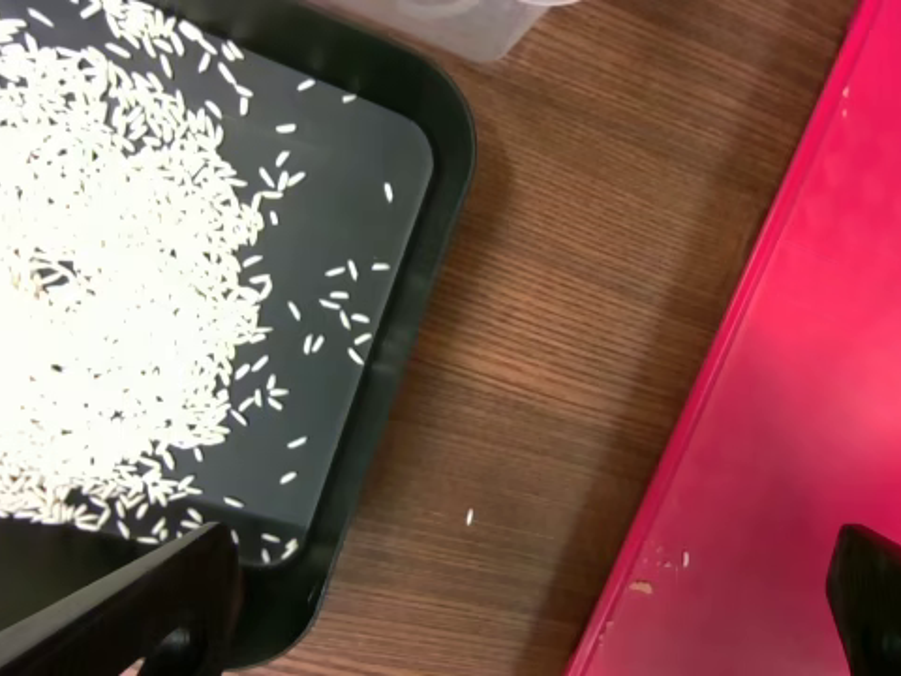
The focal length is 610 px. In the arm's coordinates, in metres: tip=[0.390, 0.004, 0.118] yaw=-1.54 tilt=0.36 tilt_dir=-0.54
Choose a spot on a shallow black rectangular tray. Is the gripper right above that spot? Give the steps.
Shallow black rectangular tray: at (15, 564)
Going straight down, the gripper lands at: (468, 379)
Gap right in the picture ≈ -0.142 m
Gap up in the picture ≈ -0.051 m
Picture right, in the arm's axes = (cos(yaw), sin(yaw)) = (cos(-1.54), sin(-1.54)) = (0.031, -1.000)
Picture up, in the arm's axes = (-sin(yaw), cos(yaw)) = (1.000, 0.031)
Move = gap right × picture right + gap up × picture up = -0.142 × (0.031, -1.000) + (-0.051) × (1.000, 0.031) = (-0.055, 0.140) m
Target = tip + move = (0.390, 0.004) + (-0.055, 0.140) = (0.335, 0.144) m
Distance to move = √((-0.055)² + 0.140²) = 0.150 m
Lined up (within 0.02 m)? 0.150 ≥ 0.02, so no
